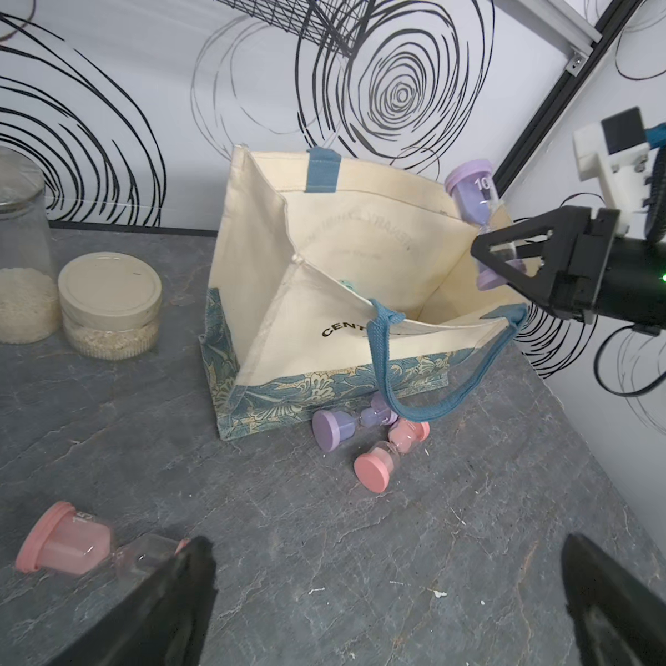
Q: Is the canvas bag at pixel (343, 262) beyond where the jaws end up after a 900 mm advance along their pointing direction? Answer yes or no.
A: No
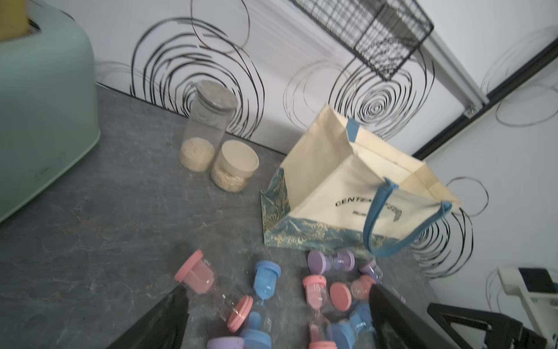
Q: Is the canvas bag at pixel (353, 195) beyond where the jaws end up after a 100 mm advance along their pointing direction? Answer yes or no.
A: Yes
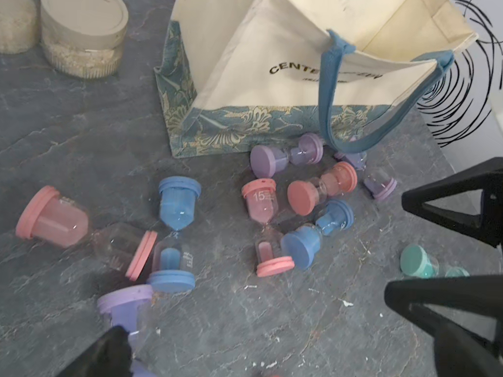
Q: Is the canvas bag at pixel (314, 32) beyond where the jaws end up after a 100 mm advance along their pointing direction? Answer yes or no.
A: Yes
